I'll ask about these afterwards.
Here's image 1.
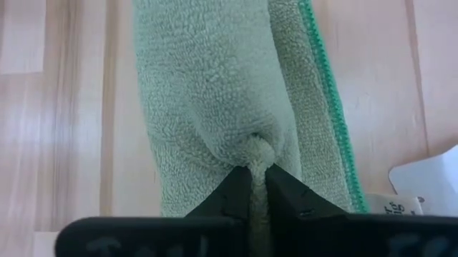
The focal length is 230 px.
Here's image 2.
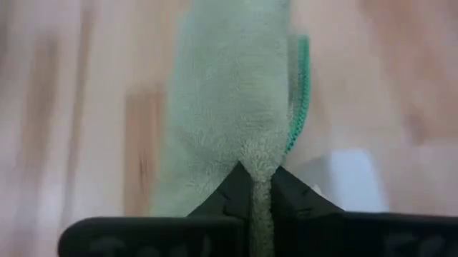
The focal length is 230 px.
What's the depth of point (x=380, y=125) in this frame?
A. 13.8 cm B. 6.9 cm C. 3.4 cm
A
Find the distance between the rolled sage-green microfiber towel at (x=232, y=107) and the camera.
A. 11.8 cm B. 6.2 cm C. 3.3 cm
A
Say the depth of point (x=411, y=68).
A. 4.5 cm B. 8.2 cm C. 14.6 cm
C
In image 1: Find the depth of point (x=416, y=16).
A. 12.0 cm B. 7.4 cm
A
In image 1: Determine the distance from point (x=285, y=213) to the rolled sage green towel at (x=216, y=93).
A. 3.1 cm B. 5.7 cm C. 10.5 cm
B
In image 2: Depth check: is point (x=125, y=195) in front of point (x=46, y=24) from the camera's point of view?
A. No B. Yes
B
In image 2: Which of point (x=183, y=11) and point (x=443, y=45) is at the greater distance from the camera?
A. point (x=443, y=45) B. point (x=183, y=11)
B
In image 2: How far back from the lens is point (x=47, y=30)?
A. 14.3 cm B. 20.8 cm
B
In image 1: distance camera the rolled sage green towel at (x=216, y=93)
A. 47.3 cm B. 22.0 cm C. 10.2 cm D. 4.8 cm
C
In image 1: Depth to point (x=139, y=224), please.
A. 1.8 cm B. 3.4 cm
B
